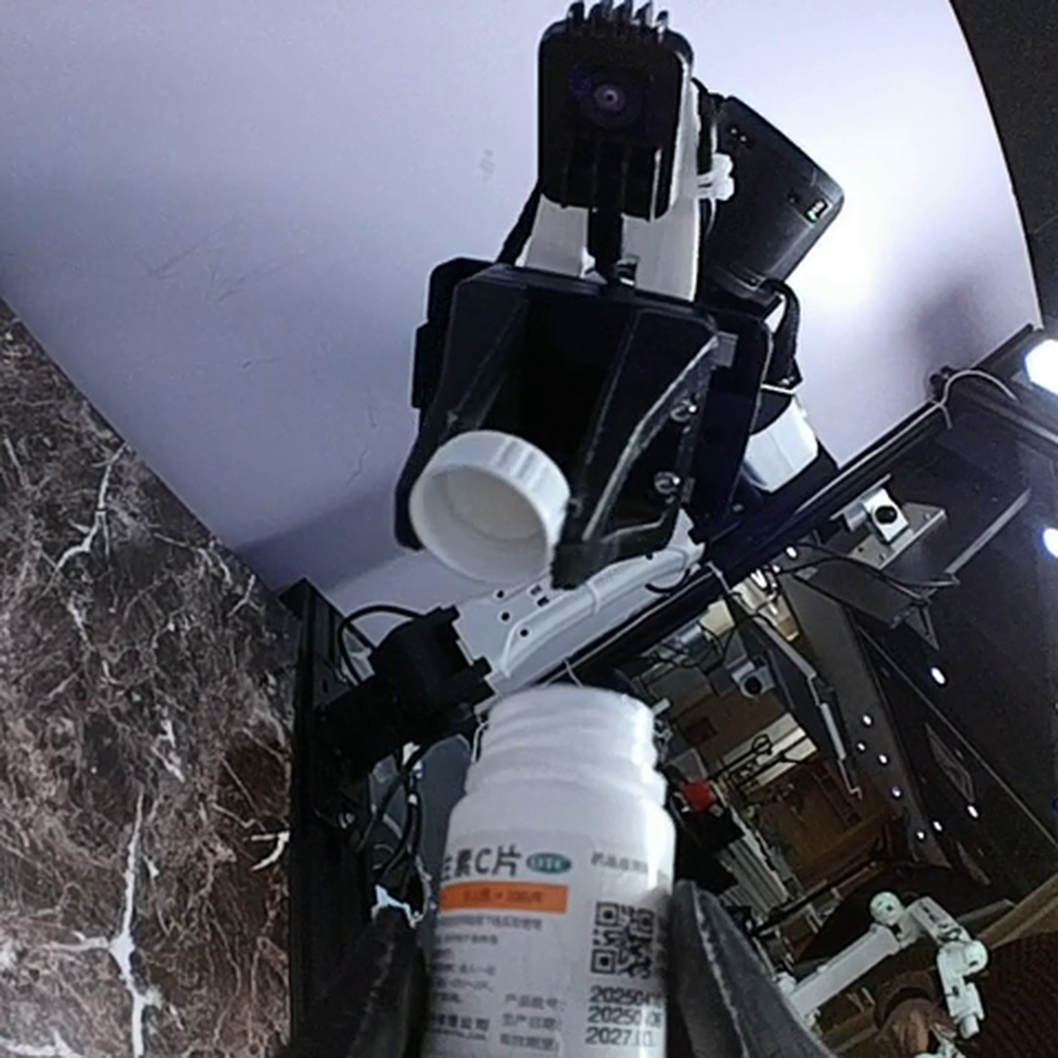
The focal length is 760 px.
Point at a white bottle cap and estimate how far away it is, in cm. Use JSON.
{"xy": [490, 497], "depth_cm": 13.7}
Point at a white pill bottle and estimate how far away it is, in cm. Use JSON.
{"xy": [558, 860], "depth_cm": 8.5}
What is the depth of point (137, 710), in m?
0.406
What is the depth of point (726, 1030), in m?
0.063
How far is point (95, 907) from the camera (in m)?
0.284
